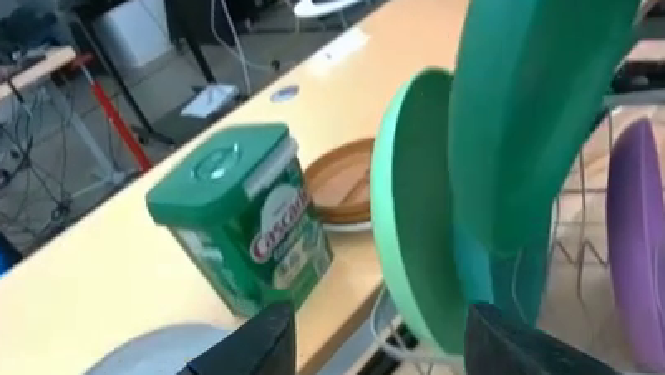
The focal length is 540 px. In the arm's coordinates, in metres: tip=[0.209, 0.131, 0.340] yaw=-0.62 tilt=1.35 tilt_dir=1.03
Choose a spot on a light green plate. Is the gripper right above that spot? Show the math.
Light green plate: pixel (425, 214)
Going straight down, the gripper lands: below the picture
Error right in the picture ~ 0.019 m
Error up in the picture ~ 0.245 m
Picture right, in the arm's axes = (cos(yaw), sin(yaw)) = (cos(-0.62), sin(-0.62)) = (0.814, -0.581)
Picture up, in the arm's axes = (-sin(yaw), cos(yaw)) = (0.581, 0.814)
Move = error right * picture right + error up * picture up = 0.019 * (0.814, -0.581) + 0.245 * (0.581, 0.814) = (0.158, 0.188) m
Goal = tip + move = (0.209, 0.131) + (0.158, 0.188) = (0.367, 0.319) m
Length of the move = sqrt(0.158**2 + 0.188**2) = 0.246 m
Lined up (within 0.02 m)? 0.246 >= 0.02, so no
